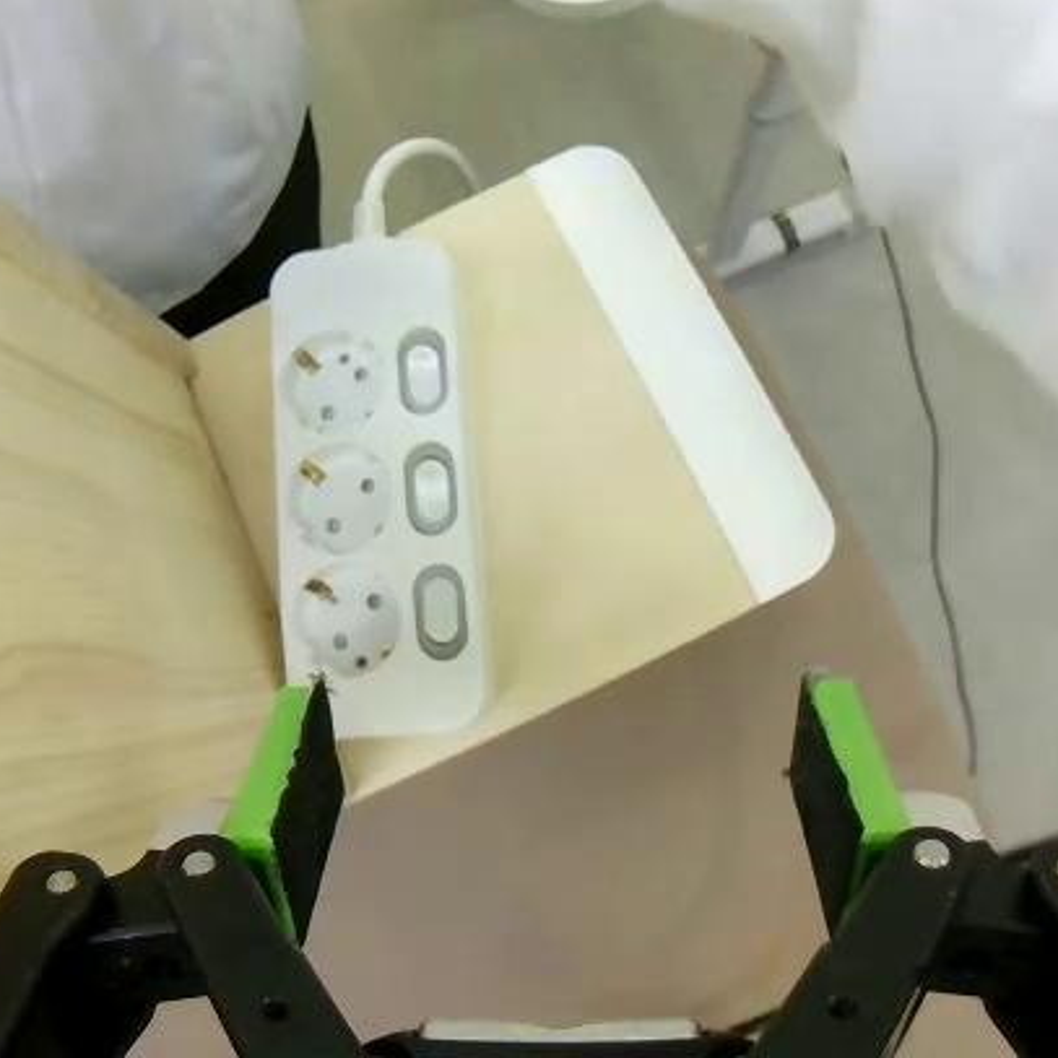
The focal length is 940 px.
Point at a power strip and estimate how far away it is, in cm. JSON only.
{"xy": [380, 570], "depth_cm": 31.3}
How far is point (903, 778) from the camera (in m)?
0.375
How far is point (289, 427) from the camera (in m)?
0.330
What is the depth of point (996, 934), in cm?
8.4
